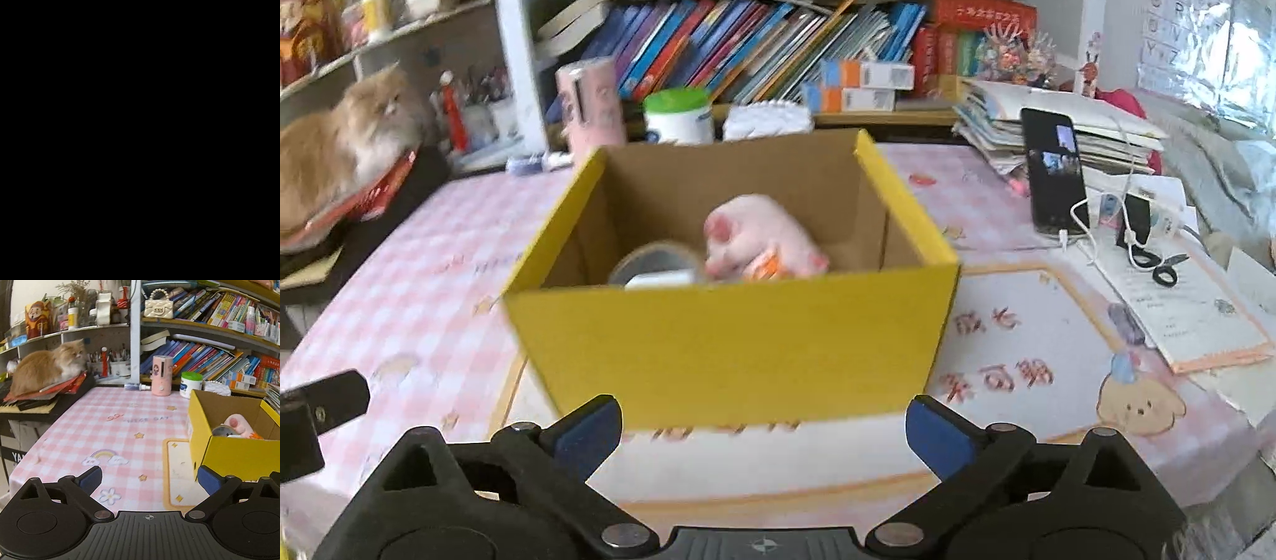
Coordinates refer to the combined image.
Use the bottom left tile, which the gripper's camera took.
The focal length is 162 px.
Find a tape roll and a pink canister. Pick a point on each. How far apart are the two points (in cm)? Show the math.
Tape roll: at (220, 430), depth ≈ 36.1 cm
Pink canister: at (162, 376), depth ≈ 63.1 cm
Gap in the image plane ≈ 24.8 cm
Depth gap = 63.1 − 36.1 = 27.0 cm
Total distance = √(gap in the image plane² + depth gap²) = √(24.8² + 27.0²) = 36.7 cm
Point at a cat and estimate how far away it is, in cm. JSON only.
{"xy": [50, 366], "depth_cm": 60.1}
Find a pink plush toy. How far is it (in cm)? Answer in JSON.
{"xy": [239, 423], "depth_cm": 37.9}
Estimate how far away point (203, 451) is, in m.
0.273
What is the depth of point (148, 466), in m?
0.351
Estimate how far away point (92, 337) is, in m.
0.895
